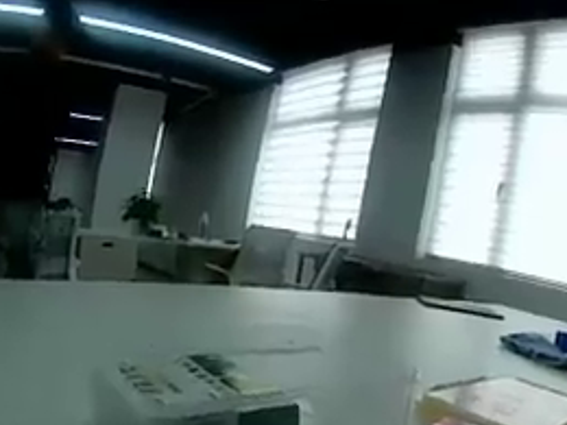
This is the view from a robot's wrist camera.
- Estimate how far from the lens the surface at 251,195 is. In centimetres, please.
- Maybe 524.8 cm.
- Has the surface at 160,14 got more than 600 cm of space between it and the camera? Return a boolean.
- false
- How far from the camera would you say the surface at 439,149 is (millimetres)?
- Maybe 3278 mm.
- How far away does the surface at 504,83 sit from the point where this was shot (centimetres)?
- It's about 291.6 cm away.
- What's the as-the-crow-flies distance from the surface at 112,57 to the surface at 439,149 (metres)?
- roughly 4.091 m
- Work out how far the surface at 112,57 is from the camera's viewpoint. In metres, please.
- It's about 5.238 m away.
